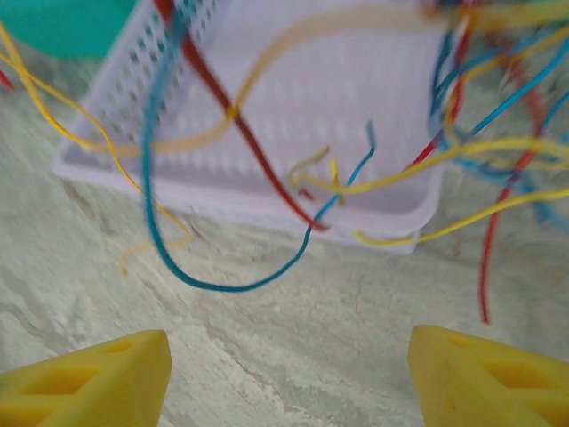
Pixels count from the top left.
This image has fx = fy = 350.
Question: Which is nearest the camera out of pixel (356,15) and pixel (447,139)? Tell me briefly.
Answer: That's pixel (447,139).

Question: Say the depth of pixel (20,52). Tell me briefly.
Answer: Approximately 510 mm.

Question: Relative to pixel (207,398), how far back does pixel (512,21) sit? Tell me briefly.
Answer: Pixel (512,21) is 34 mm farther back.

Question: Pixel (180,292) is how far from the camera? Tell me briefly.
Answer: Pixel (180,292) sits about 264 mm away.

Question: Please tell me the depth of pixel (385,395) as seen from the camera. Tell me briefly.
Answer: It's about 195 mm away.

